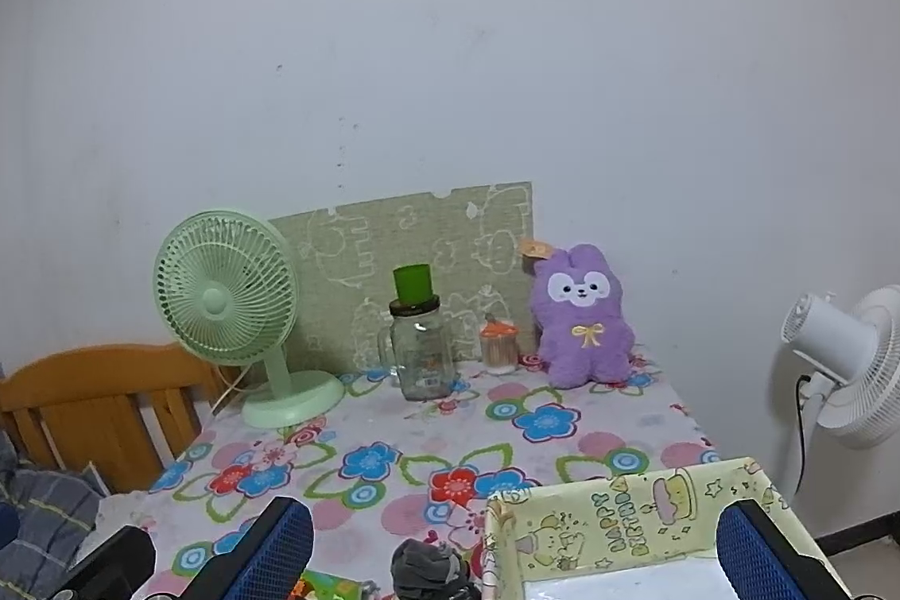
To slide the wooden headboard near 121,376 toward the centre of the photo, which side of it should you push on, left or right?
left
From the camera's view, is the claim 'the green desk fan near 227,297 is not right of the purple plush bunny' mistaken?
no
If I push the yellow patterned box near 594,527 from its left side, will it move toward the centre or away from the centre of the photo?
away from the centre
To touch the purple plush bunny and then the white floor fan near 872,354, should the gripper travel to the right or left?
right
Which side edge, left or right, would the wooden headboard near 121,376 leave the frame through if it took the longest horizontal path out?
right
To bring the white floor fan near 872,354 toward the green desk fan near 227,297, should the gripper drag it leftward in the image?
yes
